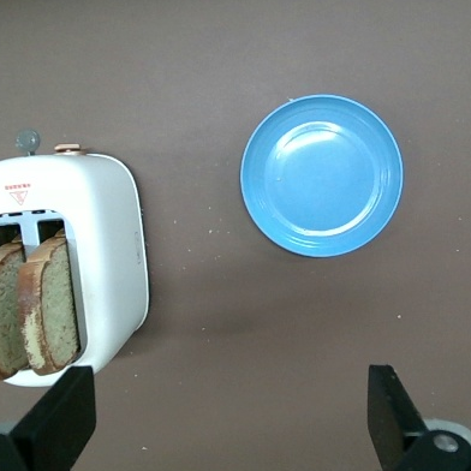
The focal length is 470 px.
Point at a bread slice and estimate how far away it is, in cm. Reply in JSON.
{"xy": [46, 296], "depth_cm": 37.7}
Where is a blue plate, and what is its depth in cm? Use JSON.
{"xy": [321, 176], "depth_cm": 58.5}
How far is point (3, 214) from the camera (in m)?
0.433
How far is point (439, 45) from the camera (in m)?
0.583
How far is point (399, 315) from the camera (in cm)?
60.8
